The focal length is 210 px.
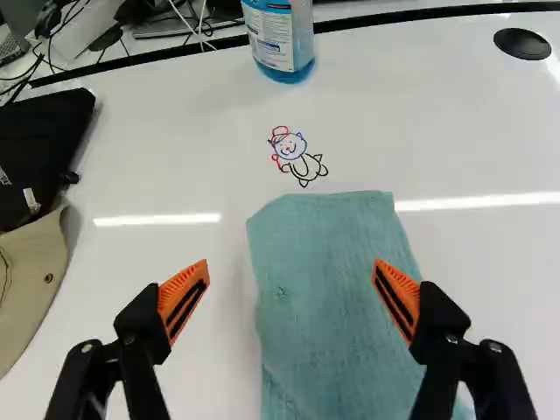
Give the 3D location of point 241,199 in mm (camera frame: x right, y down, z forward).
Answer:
(-61, -25, 276)

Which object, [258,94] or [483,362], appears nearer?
[483,362]

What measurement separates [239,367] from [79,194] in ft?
1.128

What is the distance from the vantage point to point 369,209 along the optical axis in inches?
9.09

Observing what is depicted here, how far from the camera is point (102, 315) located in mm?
237

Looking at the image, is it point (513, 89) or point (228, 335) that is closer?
point (228, 335)

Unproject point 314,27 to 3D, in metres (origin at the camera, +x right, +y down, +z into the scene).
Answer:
(0.054, -0.375, 0.404)

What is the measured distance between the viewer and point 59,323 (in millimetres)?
239

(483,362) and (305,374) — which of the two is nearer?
(483,362)

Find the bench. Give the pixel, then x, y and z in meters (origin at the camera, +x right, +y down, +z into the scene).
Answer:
(175, 175), at (-0.163, -0.063, 0.304)

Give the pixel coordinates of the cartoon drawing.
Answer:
(290, 146)

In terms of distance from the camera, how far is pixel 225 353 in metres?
0.208

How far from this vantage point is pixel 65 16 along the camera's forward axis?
44.9 centimetres

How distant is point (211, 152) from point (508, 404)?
1.161 feet

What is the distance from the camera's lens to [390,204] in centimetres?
23.4

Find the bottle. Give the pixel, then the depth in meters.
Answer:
(277,40), 0.292 meters

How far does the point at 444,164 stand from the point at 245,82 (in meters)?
0.338

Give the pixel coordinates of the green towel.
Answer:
(332, 289)

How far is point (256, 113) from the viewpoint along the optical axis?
13.11 inches

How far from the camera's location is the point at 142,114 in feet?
1.200

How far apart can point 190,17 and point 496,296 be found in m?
0.683
